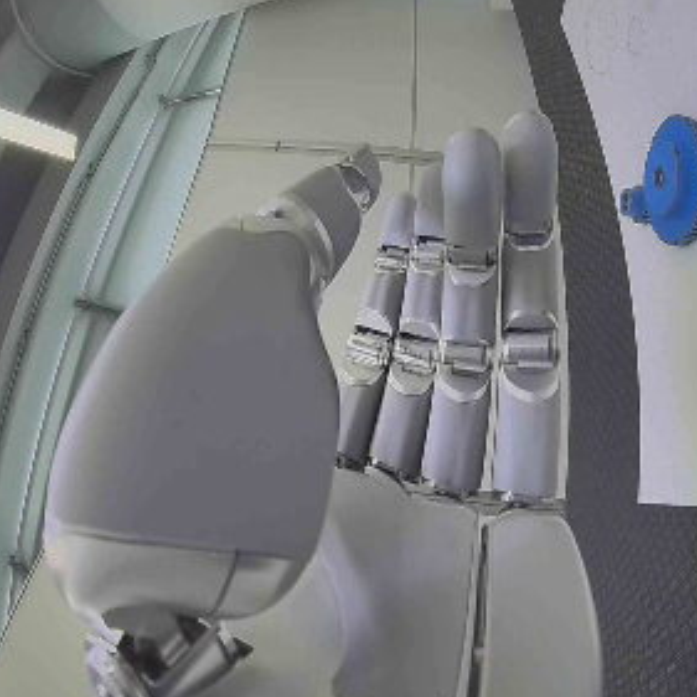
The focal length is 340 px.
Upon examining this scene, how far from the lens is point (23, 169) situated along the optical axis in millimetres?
1111

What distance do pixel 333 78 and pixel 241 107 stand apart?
17.13 inches

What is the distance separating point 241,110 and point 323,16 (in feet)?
1.813

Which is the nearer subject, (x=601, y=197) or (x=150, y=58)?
(x=601, y=197)

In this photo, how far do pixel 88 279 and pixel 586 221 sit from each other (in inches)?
77.52

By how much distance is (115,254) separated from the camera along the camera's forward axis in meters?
1.478

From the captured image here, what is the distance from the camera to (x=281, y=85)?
1.273 metres

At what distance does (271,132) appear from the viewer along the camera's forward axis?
124.5 cm

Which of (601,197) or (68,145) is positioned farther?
(68,145)

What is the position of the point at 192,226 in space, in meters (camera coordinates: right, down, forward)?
(-0.597, -0.363, 1.164)

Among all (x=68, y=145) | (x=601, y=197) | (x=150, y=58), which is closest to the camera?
(x=601, y=197)

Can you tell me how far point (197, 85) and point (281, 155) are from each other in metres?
0.937

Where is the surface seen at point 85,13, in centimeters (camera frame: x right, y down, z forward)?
(-131.0, -131.6, 99.8)

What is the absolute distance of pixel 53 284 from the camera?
120.3cm

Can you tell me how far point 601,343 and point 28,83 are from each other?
93.11 inches

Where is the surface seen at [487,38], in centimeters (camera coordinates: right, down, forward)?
(62.6, -100.1, 111.6)

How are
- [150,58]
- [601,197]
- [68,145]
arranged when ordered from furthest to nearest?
[150,58]
[68,145]
[601,197]

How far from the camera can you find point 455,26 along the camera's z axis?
115.0 centimetres

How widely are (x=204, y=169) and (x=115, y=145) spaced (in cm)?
74.1

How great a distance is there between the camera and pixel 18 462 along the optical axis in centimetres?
110.5

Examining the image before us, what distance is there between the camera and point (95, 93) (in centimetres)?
129.4

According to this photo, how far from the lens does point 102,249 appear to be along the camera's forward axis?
4.786ft

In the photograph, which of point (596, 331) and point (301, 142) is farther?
point (301, 142)
